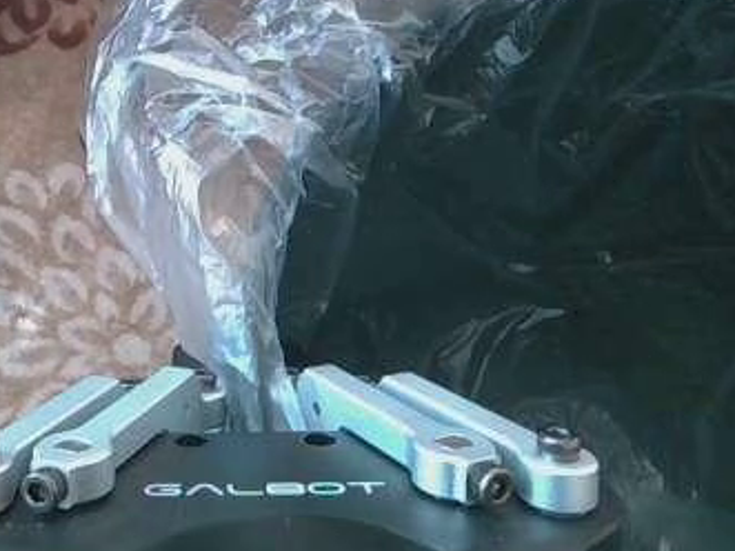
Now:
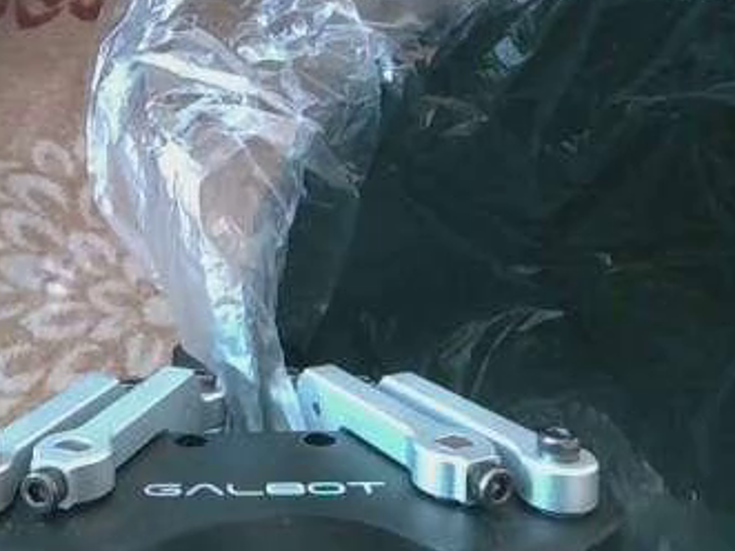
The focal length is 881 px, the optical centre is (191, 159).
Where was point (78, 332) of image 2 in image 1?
[47, 370]
